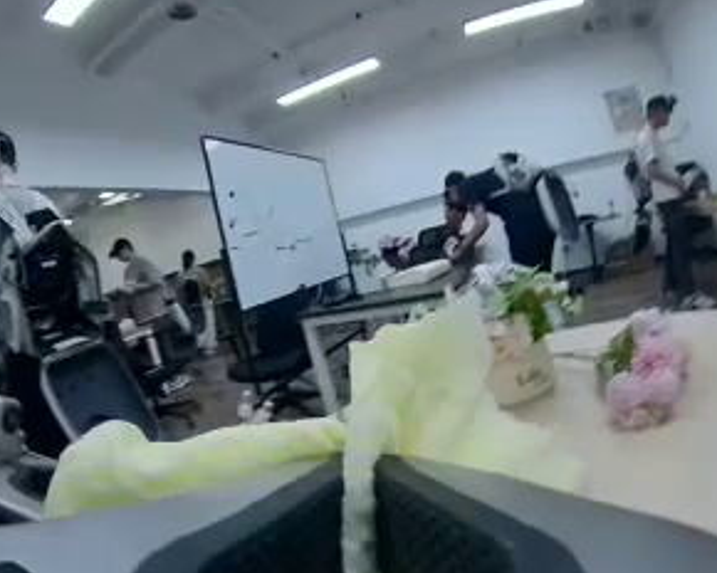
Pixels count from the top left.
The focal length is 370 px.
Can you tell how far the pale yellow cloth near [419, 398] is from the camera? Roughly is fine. 12 centimeters.
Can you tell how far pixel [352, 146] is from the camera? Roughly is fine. 507 centimeters.
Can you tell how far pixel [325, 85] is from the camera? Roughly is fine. 398 centimeters.
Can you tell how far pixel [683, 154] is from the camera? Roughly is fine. 361 centimeters.
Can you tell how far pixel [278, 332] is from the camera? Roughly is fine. 231 centimeters.
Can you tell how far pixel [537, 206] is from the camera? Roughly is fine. 225 centimeters.
